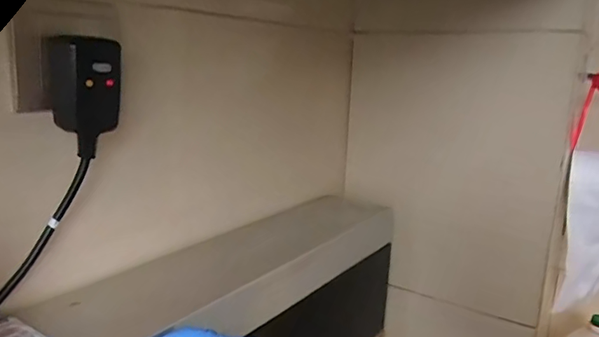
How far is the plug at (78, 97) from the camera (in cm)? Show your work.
Edges: (84, 36), (84, 157)
Real size ≈ 9.3 cm
Size in pixels = 157 - 36 = 121 px
Focal length ≈ 500 px
Depth = focal length × real size / size in pixels = 500 × 9.3 / 121 = 38.4 cm
